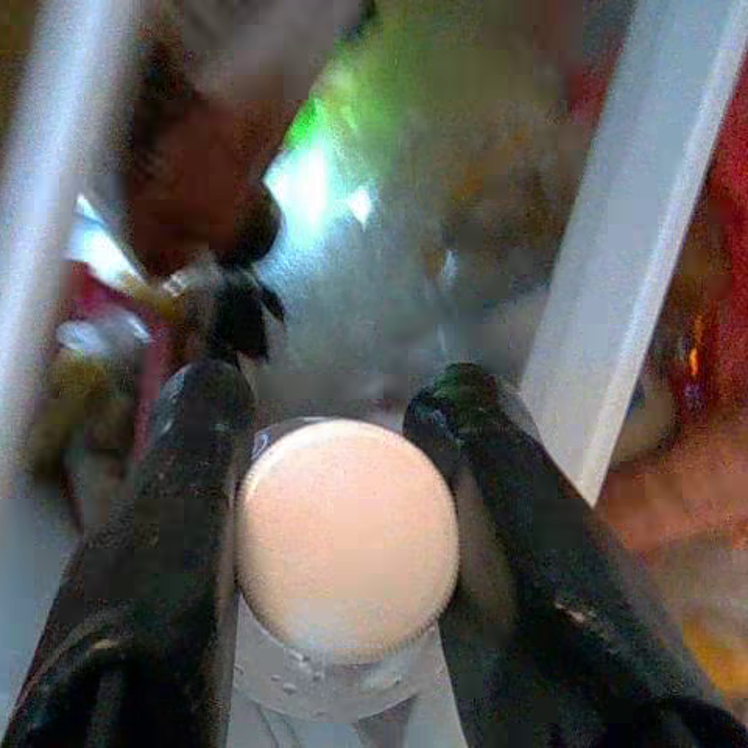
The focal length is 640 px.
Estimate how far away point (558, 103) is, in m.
0.33
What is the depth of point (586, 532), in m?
0.06
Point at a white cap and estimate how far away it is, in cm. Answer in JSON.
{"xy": [348, 552], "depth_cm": 7.2}
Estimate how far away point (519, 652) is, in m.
0.06
